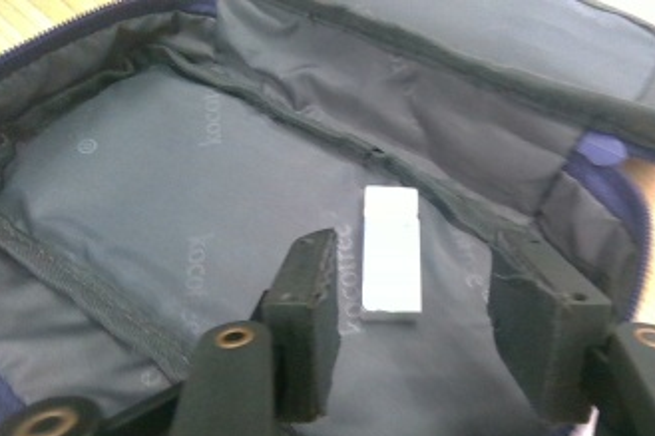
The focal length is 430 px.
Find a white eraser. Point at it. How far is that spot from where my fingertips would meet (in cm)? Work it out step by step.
Where the fingertips would meet: pixel (411, 263), depth: about 11.2 cm
White eraser: pixel (391, 293), depth: about 12.7 cm
Ahead = object depth - fingertip depth = 12.7 - 11.2 = 1.5 cm
Right of the fingertips: about -0.5 cm
Down from the fingertips: about 1.0 cm
Distance = sqrt(ahead^2 + right^2 + down^2) = sqrt(1.5^2 + (-0.5)^2 + 1.0^2) = 1.9 cm
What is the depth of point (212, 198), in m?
0.154
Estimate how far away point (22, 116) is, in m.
0.158
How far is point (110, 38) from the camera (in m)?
0.165
